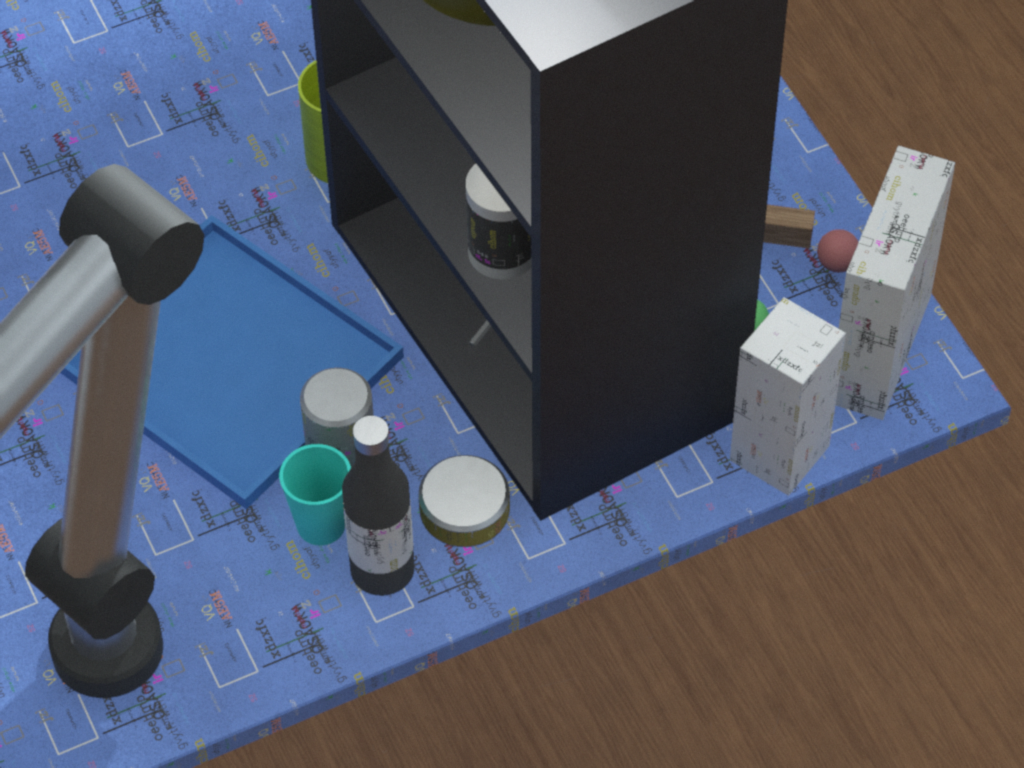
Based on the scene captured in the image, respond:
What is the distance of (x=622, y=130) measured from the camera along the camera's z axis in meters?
2.385

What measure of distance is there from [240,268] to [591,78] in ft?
2.442

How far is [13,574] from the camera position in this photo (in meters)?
2.771

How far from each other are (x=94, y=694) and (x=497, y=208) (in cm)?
57.1

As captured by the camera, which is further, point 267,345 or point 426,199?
point 267,345

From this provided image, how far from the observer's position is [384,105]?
279.3 cm

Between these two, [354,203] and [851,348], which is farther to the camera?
[354,203]

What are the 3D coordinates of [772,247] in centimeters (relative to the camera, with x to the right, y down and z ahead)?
(25.9, -13.6, 297.8)

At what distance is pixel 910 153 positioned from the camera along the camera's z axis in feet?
9.098

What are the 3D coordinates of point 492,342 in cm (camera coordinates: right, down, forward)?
(-1.9, -4.0, 289.7)

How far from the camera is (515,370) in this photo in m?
2.879

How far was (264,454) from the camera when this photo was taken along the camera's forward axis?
2.840m

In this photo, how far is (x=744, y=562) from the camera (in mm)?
3564

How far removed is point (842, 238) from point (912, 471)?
2.511ft

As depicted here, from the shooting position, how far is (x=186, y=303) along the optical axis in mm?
2941

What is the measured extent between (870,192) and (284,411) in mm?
1249

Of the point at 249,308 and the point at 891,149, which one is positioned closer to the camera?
the point at 249,308
